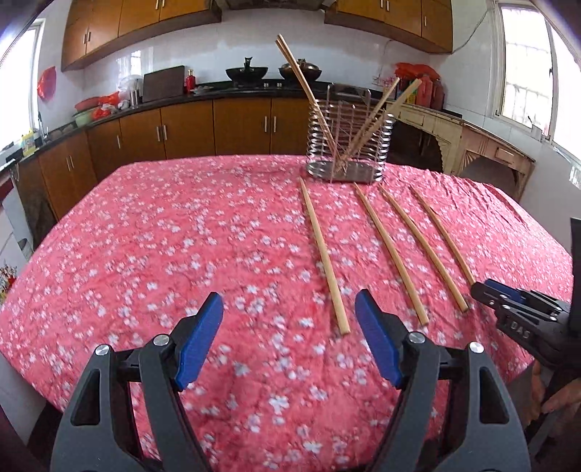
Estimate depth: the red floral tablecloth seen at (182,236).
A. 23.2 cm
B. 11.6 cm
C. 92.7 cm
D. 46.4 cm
A. 23.2 cm
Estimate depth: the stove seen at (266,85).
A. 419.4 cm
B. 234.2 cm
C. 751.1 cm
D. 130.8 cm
D. 130.8 cm
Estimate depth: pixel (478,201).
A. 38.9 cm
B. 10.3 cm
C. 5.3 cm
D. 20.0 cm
A. 38.9 cm
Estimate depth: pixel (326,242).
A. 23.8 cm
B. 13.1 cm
A. 23.8 cm
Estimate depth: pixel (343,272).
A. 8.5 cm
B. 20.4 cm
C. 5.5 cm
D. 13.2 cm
B. 20.4 cm
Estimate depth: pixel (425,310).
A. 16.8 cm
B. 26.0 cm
A. 16.8 cm
